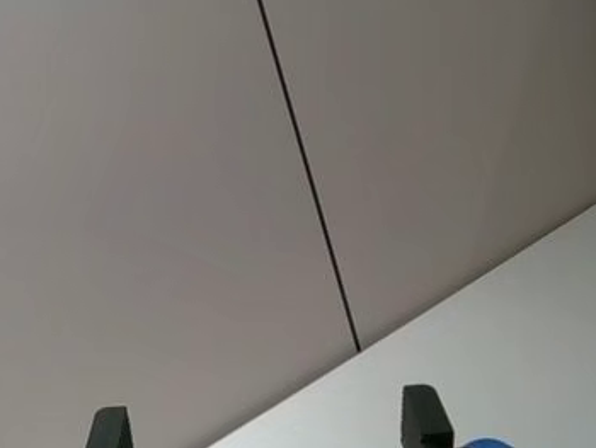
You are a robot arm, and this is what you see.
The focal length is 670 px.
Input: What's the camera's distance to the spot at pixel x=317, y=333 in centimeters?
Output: 59.9 centimetres.
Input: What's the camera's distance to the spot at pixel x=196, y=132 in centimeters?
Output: 50.4 centimetres.
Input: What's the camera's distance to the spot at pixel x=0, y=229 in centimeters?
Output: 43.9 centimetres.
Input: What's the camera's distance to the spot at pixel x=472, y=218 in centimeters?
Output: 67.9 centimetres.
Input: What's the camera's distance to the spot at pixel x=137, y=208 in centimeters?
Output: 48.9 centimetres.
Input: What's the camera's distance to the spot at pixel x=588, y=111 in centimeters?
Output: 74.2 centimetres.
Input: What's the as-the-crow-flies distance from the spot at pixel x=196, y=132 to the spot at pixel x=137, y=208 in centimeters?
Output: 7.4 centimetres.
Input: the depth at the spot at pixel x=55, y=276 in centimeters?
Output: 46.5 centimetres.
